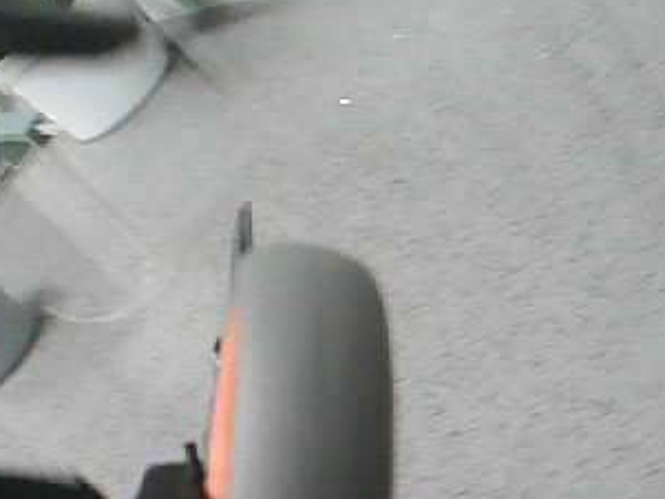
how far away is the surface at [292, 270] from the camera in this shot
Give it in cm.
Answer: 7.8 centimetres, roughly.
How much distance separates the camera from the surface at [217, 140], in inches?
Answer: The camera is 37.9 inches from the surface at [217, 140].
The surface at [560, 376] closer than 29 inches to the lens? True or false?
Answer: true
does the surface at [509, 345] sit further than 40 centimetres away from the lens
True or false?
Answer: true
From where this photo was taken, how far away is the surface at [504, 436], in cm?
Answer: It's roughly 49.4 centimetres from the lens.
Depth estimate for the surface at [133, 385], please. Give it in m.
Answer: Maybe 0.753 metres.
